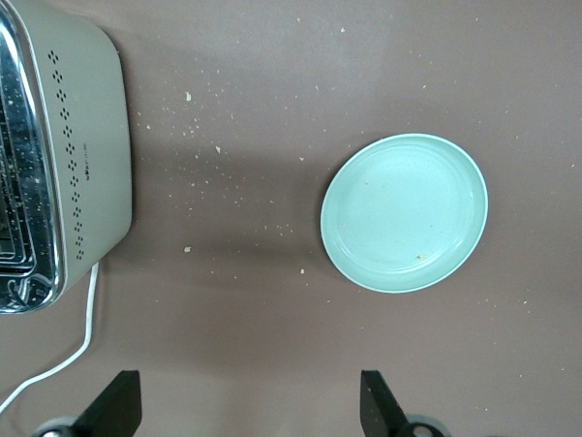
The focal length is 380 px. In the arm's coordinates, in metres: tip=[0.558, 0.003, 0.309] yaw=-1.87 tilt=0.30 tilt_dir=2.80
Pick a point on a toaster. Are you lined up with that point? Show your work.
Toaster: pixel (46, 181)
Spot straight below the gripper: (269, 189)
Gap right in the picture ≈ -0.157 m
Gap up in the picture ≈ 0.056 m
Picture right, in the arm's axes = (cos(yaw), sin(yaw)) = (cos(-1.87), sin(-1.87)) = (-0.295, -0.956)
Picture up, in the arm's axes = (-sin(yaw), cos(yaw)) = (0.956, -0.295)
Move = gap right × picture right + gap up × picture up = -0.157 × (-0.295, -0.956) + 0.056 × (0.956, -0.295) = (0.100, 0.134) m
Target = tip + move = (0.558, 0.003) + (0.100, 0.134) = (0.658, 0.137) m
Length of the move = √(0.100² + 0.134²) = 0.167 m
Lined up (within 0.02 m)? 0.167 ≥ 0.02, so no
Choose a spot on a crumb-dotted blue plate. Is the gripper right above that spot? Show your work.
Crumb-dotted blue plate: pixel (404, 208)
Spot straight below the gripper: (269, 189)
Gap right in the picture ≈ 0.166 m
Gap up in the picture ≈ -0.025 m
Picture right, in the arm's axes = (cos(yaw), sin(yaw)) = (cos(-1.87), sin(-1.87)) = (-0.295, -0.956)
Picture up, in the arm's axes = (-sin(yaw), cos(yaw)) = (0.956, -0.295)
Move = gap right × picture right + gap up × picture up = 0.166 × (-0.295, -0.956) + (-0.025) × (0.956, -0.295) = (-0.073, -0.151) m
Target = tip + move = (0.558, 0.003) + (-0.073, -0.151) = (0.485, -0.148) m
Length of the move = √((-0.073)² + (-0.151)²) = 0.168 m
Lined up (within 0.02 m)? 0.168 ≥ 0.02, so no
